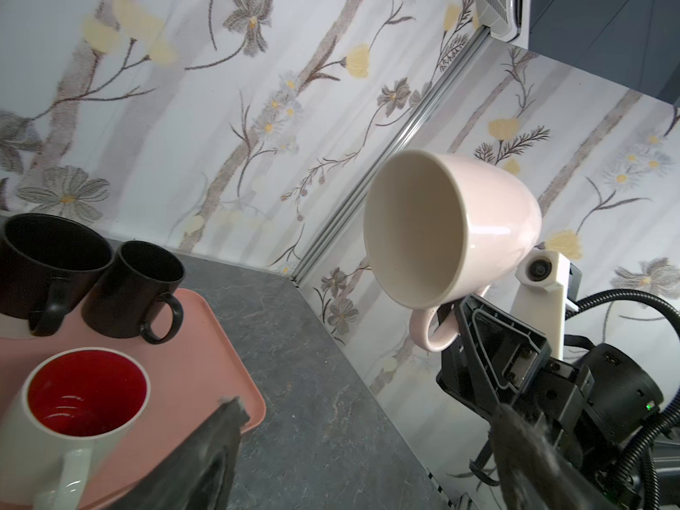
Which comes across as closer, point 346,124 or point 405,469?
point 405,469

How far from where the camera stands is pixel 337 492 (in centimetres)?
43.8

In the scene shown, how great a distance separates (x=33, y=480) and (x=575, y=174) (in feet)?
3.174

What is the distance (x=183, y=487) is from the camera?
70 millimetres

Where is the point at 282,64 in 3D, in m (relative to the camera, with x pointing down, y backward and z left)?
(-0.368, -0.596, 0.114)

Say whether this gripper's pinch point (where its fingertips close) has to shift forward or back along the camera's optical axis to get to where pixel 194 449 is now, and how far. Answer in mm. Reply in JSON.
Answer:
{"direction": "back", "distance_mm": 20}

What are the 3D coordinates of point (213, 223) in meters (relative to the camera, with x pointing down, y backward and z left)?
(-0.072, -0.715, 0.299)

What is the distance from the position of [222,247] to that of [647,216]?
1.002 meters

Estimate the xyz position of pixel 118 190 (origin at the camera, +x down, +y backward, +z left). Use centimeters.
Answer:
(-11.0, -55.8, 39.8)

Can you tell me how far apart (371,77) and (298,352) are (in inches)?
26.27

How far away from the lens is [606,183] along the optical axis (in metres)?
0.612

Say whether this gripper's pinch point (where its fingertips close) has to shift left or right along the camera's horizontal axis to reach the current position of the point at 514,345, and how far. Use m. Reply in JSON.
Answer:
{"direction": "right", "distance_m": 0.119}

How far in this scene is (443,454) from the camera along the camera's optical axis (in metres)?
0.690

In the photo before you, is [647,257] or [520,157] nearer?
[647,257]

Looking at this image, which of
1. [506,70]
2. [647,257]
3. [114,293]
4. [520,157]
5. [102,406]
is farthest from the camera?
[506,70]

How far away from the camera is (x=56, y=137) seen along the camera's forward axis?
470 millimetres

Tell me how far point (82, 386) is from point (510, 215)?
39.0cm

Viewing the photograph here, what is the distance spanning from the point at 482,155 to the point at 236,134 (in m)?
0.642

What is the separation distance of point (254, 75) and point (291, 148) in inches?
6.90

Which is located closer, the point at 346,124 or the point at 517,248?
the point at 517,248

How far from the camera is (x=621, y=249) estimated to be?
57.7 centimetres

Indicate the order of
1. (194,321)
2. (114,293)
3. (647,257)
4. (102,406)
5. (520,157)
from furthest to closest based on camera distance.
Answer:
(520,157) → (647,257) → (194,321) → (114,293) → (102,406)

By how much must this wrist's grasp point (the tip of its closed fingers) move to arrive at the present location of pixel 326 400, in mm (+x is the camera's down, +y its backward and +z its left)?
(226, -490, 32)

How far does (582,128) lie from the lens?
656mm

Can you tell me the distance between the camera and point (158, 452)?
1.102ft

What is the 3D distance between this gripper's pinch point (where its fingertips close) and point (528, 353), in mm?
162

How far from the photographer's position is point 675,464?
0.736 feet
